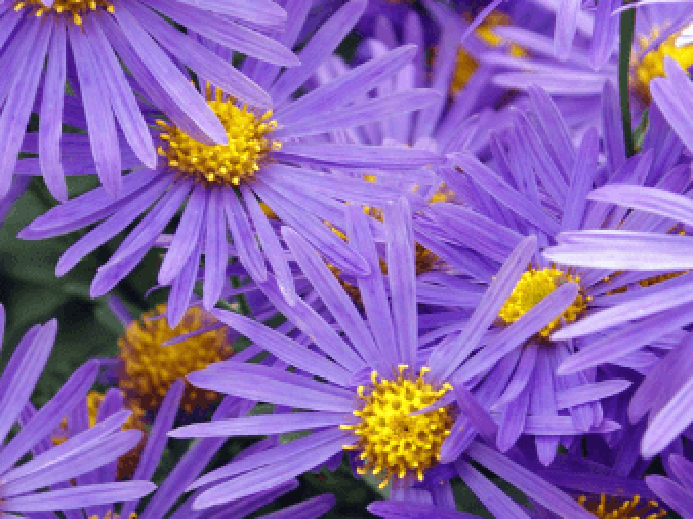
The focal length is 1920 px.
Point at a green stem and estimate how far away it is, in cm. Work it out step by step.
Position in the image: (626, 74)
Edge pixels: (626, 1), (628, 154)
Size in pixels = √((628 - 626)² + (154 - 1)²) = 153 px
Real size ≈ 1.7 cm
Distance from the camera = focal length · real size / size in pixels = 1920 · 1.7 / 153 = 21.3 cm
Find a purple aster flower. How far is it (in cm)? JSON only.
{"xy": [386, 415], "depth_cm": 18.7}
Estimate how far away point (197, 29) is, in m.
0.19
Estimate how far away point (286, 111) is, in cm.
21.0
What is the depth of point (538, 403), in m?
0.18
